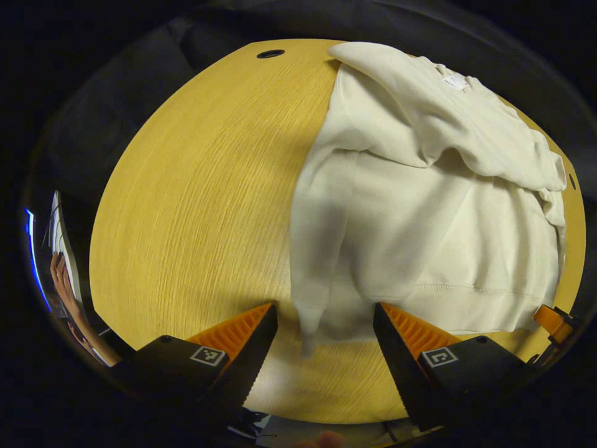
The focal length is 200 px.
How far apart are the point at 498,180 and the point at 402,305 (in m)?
0.173

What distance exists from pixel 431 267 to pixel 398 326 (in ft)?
0.211

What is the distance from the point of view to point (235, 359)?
71mm

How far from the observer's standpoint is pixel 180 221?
0.172m

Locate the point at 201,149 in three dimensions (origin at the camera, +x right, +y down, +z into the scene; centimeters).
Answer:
(-10.5, -8.8, 17.8)

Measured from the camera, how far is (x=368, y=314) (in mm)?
132

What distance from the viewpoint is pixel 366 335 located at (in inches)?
5.22

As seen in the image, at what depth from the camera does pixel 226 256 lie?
0.161 meters

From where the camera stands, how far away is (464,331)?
0.107 metres

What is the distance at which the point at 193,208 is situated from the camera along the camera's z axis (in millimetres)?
171

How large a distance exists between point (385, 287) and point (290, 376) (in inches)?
5.62

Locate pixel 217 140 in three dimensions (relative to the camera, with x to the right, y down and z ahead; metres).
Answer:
(-0.086, -0.095, 0.176)

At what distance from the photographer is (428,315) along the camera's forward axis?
119mm

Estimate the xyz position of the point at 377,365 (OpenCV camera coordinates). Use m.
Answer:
(0.067, 0.155, 0.133)

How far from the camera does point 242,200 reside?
16.4 cm

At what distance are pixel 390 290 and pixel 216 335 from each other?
124mm
